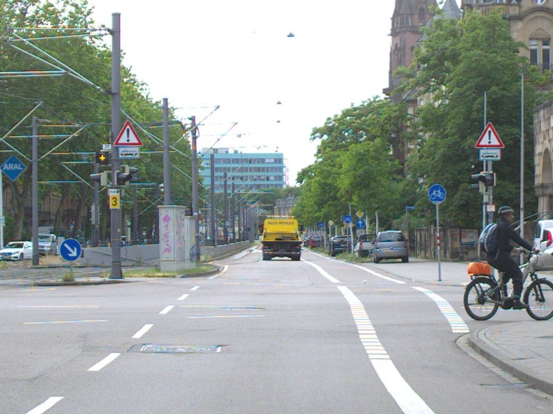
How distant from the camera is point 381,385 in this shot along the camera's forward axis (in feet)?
58.3

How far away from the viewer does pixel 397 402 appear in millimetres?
15750

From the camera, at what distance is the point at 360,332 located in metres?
25.8

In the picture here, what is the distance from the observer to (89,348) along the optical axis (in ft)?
72.4

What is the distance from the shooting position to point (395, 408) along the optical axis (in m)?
15.1

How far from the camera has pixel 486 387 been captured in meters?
17.9

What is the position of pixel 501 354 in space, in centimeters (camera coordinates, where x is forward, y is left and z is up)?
(2193, -279, -183)

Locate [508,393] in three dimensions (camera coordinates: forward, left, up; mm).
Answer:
(16852, -2219, -1767)

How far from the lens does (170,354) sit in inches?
853

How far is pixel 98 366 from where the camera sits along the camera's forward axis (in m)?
19.4

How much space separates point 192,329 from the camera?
26.5 meters
